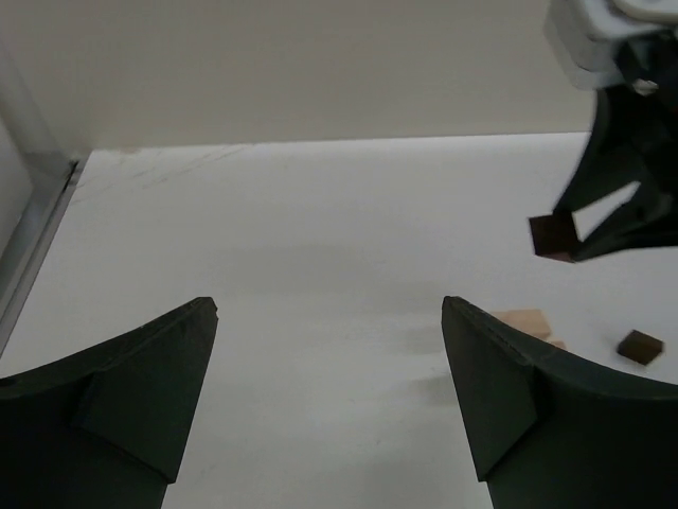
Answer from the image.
how much do we shift the wrist sideways to center the fingers on the small dark brown block at (639, 347)
In centimetres, please. 31.0 cm to the right
Give me the range from the camera to the small dark brown block at (639, 347). In centimetres, please. 41.8 cm
